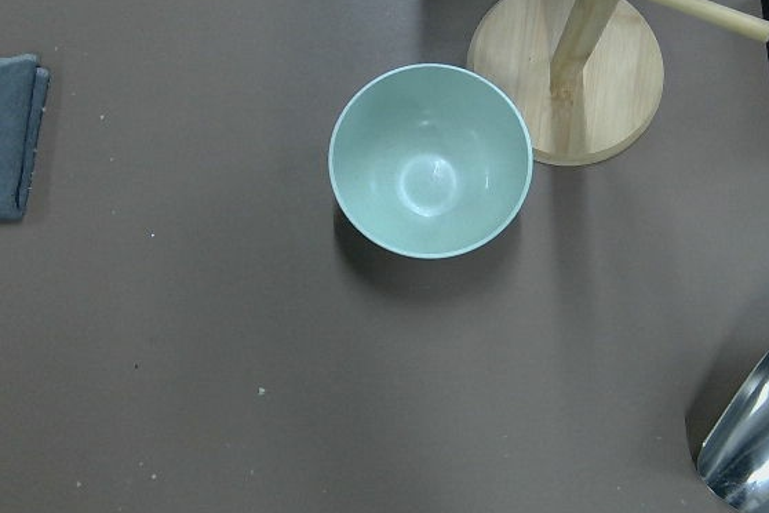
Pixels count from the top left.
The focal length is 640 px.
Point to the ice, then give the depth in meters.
I don't see any ice in this image.
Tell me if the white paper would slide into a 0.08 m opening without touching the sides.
The camera can't see the white paper from here.
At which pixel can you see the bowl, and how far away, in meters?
(x=429, y=160), 0.47 m
